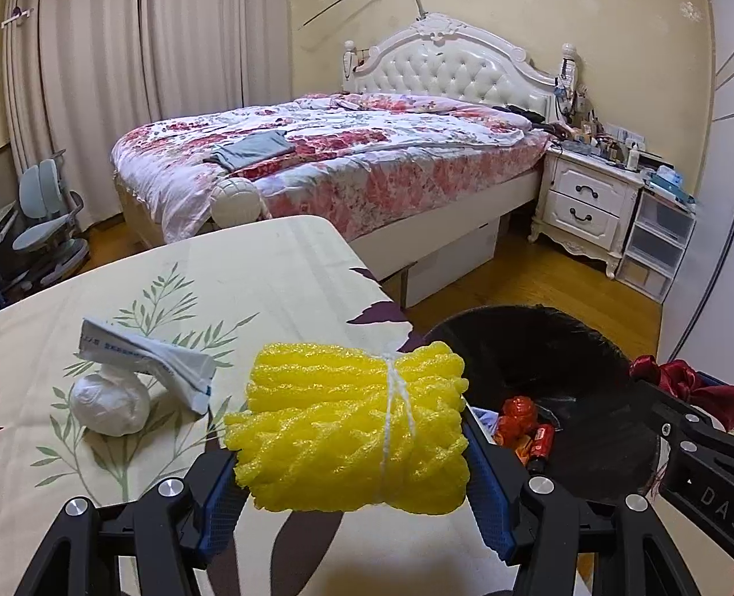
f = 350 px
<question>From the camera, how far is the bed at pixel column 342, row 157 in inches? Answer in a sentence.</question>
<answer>It's 30.6 inches away.</answer>
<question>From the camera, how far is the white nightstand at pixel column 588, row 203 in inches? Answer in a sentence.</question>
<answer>It's 57.5 inches away.</answer>
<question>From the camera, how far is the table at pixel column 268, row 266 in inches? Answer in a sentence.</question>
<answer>It's 12.8 inches away.</answer>
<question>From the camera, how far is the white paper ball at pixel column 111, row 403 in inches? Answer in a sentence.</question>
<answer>It's 5.9 inches away.</answer>
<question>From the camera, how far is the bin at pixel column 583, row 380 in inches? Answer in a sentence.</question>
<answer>It's 14.1 inches away.</answer>
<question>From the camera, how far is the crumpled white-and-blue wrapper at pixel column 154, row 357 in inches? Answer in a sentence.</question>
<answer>It's 6.7 inches away.</answer>
